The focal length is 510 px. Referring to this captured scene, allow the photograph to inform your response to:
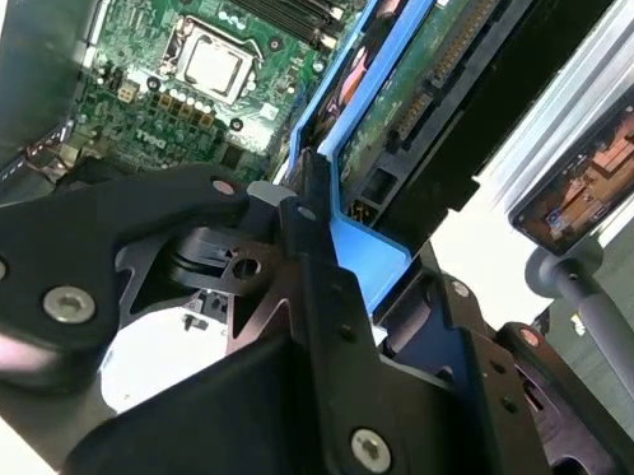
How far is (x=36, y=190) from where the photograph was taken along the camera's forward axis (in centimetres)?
38.5

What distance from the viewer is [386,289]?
129 mm

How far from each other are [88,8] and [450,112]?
35.3 cm

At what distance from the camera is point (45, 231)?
7.6 cm

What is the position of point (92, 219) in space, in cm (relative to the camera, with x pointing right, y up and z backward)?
(-3.7, 0.3, -8.2)

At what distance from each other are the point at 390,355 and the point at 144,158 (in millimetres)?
376

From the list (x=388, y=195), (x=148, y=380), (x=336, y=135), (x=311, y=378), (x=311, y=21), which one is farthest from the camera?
(x=148, y=380)

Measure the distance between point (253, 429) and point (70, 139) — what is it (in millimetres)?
435

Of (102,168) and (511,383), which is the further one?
(102,168)

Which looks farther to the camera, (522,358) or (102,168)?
(102,168)

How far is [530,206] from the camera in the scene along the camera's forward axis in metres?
0.48

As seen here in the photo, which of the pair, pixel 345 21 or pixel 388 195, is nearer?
pixel 388 195

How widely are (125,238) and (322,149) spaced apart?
0.291 feet

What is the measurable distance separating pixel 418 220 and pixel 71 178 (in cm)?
31.5

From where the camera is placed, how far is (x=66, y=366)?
0.207 feet

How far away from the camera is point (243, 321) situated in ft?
0.35

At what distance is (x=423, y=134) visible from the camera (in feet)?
0.41

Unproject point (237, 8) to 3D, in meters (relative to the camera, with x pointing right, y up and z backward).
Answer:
(-0.061, 0.175, -0.384)

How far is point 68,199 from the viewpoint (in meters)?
0.08

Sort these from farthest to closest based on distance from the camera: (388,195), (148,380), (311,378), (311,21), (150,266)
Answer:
1. (148,380)
2. (311,21)
3. (388,195)
4. (150,266)
5. (311,378)

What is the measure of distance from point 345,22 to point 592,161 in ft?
0.86

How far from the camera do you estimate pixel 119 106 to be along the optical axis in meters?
0.42

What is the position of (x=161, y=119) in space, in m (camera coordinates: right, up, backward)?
(-0.133, 0.101, -0.429)
